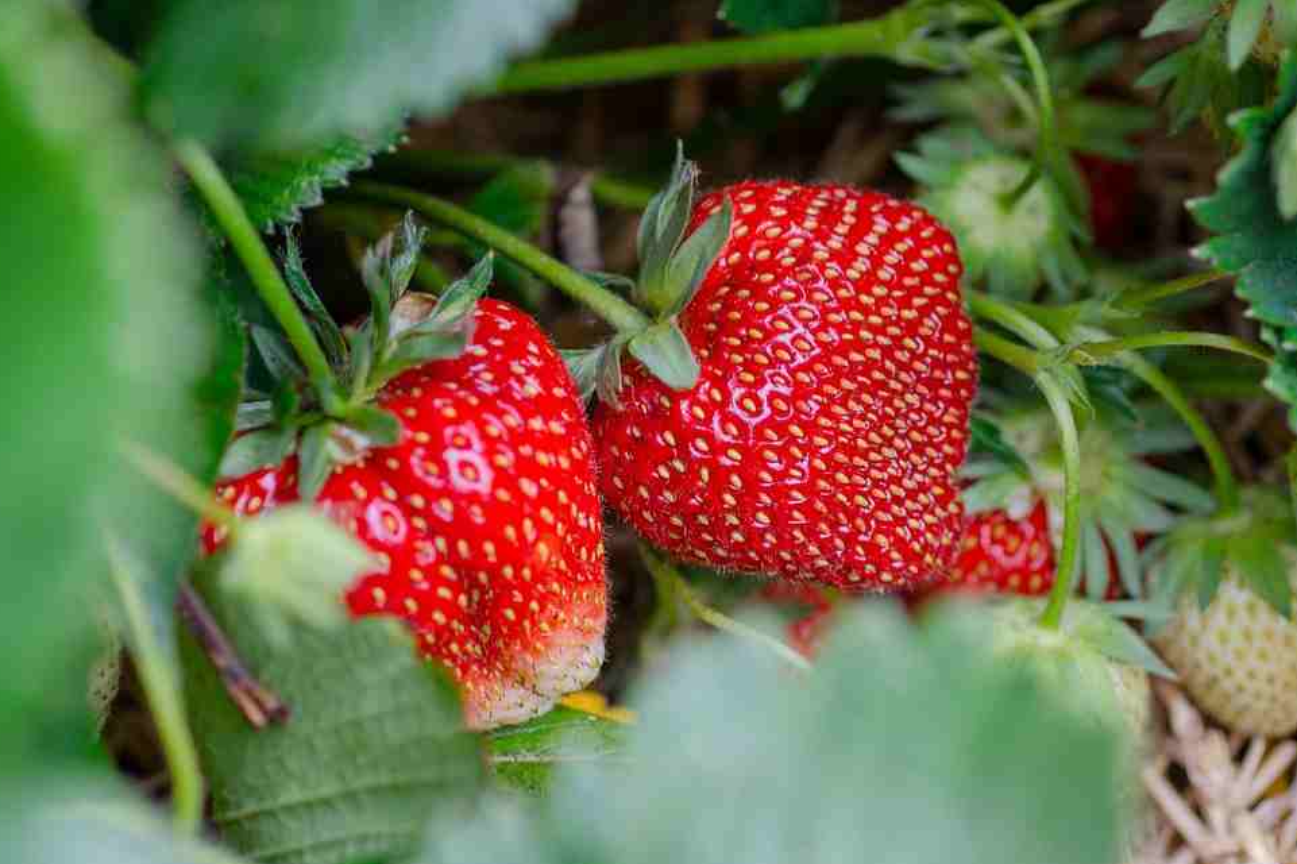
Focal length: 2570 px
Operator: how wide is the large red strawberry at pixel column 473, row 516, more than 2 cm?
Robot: yep
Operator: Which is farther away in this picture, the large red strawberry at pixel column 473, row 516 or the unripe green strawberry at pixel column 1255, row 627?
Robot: the unripe green strawberry
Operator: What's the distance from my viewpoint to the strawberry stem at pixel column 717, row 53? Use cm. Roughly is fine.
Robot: 28 cm
